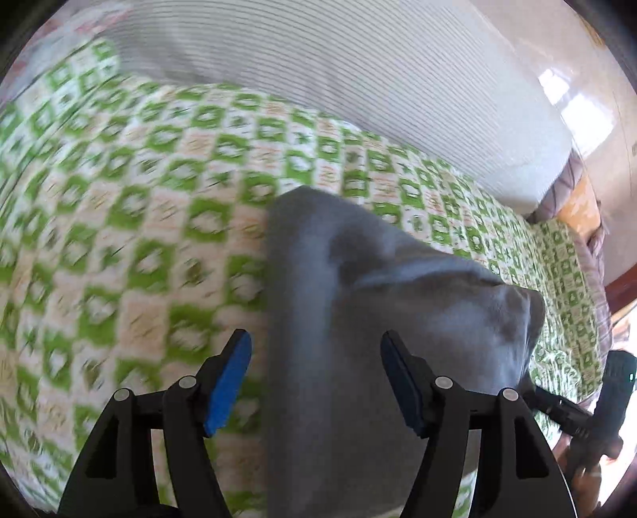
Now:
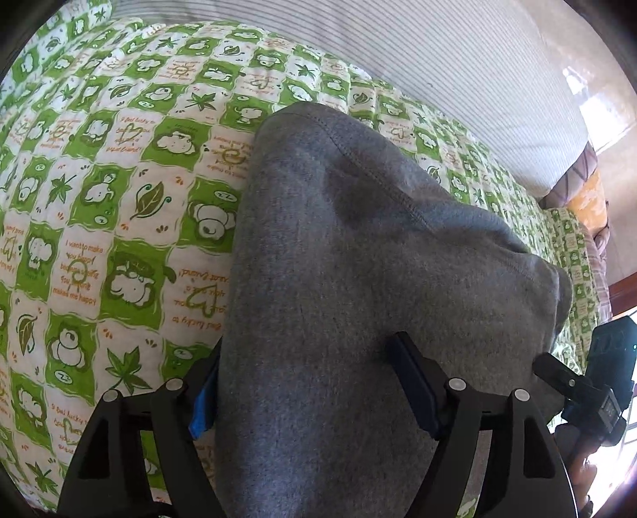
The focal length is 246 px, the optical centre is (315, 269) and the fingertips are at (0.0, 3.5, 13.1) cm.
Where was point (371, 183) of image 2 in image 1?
[360, 253]
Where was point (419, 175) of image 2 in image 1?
[399, 238]
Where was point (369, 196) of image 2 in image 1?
[359, 262]
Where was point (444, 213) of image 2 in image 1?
[419, 266]
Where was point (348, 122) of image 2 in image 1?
[341, 205]
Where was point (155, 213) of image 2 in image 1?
[200, 283]
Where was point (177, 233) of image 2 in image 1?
[219, 298]
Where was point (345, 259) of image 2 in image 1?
[342, 312]
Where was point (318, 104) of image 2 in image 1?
[316, 188]
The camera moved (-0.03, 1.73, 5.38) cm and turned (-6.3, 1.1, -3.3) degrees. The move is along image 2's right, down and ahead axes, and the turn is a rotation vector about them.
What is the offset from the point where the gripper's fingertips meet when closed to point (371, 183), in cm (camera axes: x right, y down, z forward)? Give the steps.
Same point in image 1: (360, 253)
Lens distortion: too large to triangulate
Depth ≈ 12.6 cm
Right of the camera ≈ 3.0 cm
Down from the camera ≈ -4.6 cm
Offset = (right, down, depth) − fingertips = (3.0, -4.6, 12.6) − (0.0, 3.5, 13.1) = (3.0, -8.1, -0.5) cm
Between the fingers? no
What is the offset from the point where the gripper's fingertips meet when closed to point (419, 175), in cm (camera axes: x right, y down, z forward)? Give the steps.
Same point in image 1: (399, 238)
Lens distortion: too large to triangulate
Depth ≈ 14.3 cm
Right of the camera ≈ 6.8 cm
Down from the camera ≈ -6.1 cm
Offset = (right, down, depth) − fingertips = (6.8, -6.1, 14.3) − (0.0, 3.5, 13.1) = (6.8, -9.6, 1.2) cm
Between the fingers? no
